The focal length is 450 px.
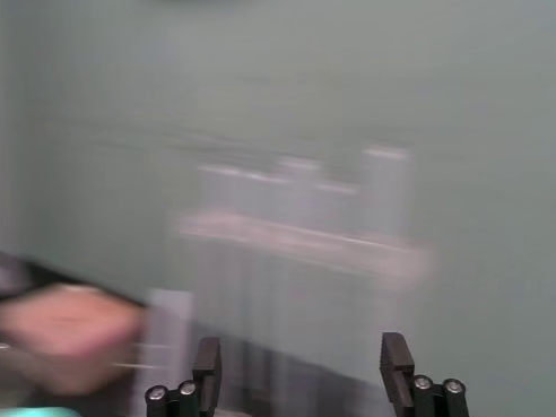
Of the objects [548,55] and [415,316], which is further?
[415,316]

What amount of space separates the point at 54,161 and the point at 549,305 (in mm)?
1116

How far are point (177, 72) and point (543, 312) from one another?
2.354 ft

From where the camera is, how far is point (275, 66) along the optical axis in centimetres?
72.6

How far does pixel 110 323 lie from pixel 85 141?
2.438 feet

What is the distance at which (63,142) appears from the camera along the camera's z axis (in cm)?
110.3

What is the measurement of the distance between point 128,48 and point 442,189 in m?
0.686

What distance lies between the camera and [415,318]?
26.46 inches

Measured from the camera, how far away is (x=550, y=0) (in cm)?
50.9

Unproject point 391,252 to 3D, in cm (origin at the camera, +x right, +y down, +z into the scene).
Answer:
(6.2, 2.4, 24.6)

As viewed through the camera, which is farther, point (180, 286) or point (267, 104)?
point (180, 286)

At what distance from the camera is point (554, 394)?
584mm

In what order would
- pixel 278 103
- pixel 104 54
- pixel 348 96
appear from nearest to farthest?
pixel 348 96 → pixel 278 103 → pixel 104 54

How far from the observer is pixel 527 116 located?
1.783 ft

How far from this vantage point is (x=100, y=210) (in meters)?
1.071

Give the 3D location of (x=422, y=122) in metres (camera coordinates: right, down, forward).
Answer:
(0.199, -0.119, 0.615)

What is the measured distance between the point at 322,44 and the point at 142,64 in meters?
0.412

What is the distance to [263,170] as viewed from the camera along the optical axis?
77.9cm

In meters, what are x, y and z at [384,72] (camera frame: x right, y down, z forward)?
(0.152, -0.194, 0.630)

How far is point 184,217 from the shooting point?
35.83 inches

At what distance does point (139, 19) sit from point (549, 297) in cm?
85.1

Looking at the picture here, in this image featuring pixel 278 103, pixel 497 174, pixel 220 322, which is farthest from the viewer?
pixel 278 103

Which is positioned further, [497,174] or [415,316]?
[415,316]
